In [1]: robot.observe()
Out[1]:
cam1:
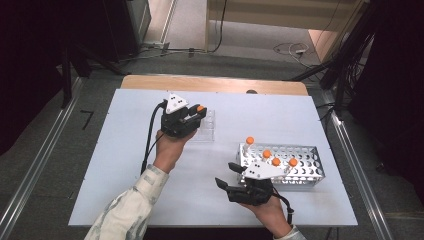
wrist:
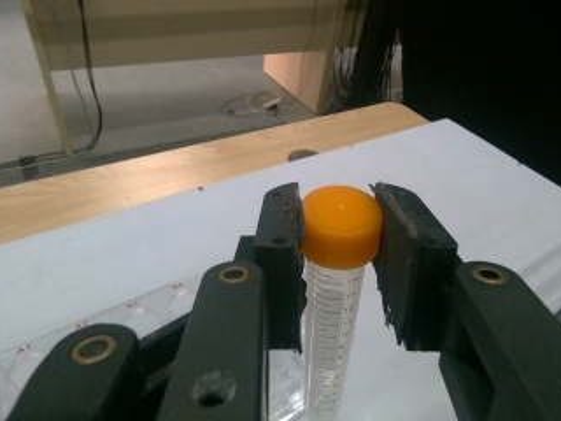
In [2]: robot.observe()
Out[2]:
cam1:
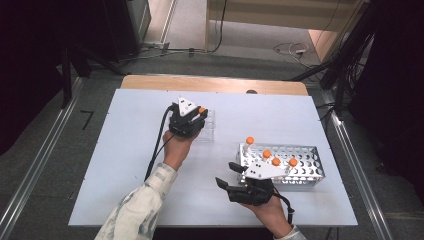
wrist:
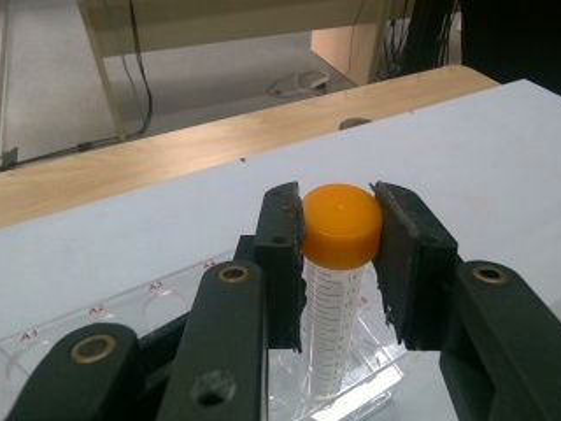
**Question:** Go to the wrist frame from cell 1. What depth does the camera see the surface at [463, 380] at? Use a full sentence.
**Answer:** The surface at [463, 380] lies at roughly 7 cm from the camera.

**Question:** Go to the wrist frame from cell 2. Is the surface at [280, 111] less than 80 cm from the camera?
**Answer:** yep

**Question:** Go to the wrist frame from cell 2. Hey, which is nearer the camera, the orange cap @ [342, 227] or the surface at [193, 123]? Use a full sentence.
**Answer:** Comparing how far the orange cap @ [342, 227] and the surface at [193, 123] are from the camera, the nearer is the orange cap @ [342, 227].

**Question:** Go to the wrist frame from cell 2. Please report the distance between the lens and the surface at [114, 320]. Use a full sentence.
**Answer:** The estimated depth of the surface at [114, 320] from the camera is 23 cm.

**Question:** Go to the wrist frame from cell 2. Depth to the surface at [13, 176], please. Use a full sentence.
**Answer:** The distance from the camera to the surface at [13, 176] is 35 cm.

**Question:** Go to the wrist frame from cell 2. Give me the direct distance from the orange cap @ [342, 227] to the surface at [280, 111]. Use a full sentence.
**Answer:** Between the orange cap @ [342, 227] and the surface at [280, 111], the distance is 37 cm.

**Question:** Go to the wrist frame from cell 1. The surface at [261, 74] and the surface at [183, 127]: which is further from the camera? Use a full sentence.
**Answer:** Comparing the surface at [261, 74] with the surface at [183, 127], the object at greater depth is the surface at [261, 74].

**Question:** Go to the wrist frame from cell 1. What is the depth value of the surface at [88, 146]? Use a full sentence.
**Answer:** In camera coordinates, the surface at [88, 146] has a depth of 152 cm.

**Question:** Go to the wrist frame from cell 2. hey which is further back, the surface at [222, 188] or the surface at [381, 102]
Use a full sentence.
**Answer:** Comparing the surface at [381, 102] and the surface at [222, 188], the more distant object is the surface at [381, 102].

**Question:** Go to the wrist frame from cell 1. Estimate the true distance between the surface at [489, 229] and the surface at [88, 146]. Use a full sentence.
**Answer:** As the crow flies, the surface at [489, 229] to the surface at [88, 146] is 152 cm.

